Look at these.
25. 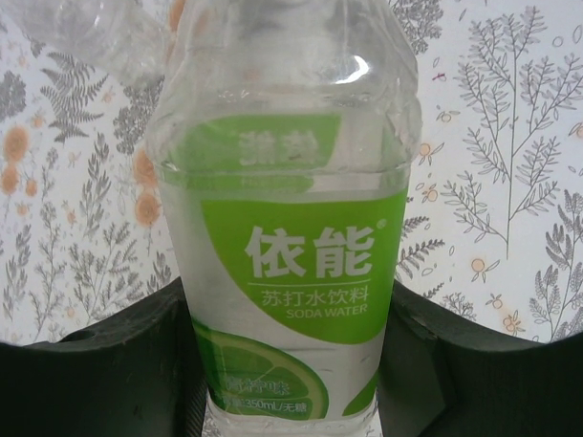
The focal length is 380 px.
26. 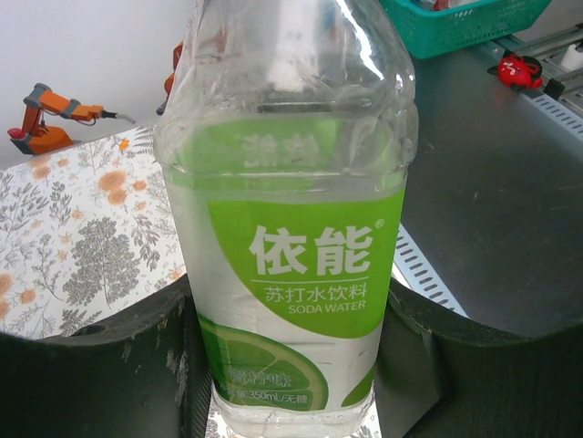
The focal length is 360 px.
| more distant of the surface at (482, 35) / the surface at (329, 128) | The surface at (482, 35) |
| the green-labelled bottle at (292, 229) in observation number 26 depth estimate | 2.9 inches |
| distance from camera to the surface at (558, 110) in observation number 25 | 9.6 inches |
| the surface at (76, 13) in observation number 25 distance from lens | 10.2 inches |
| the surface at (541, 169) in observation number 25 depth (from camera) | 9.7 inches |
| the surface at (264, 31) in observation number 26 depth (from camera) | 2.7 inches |
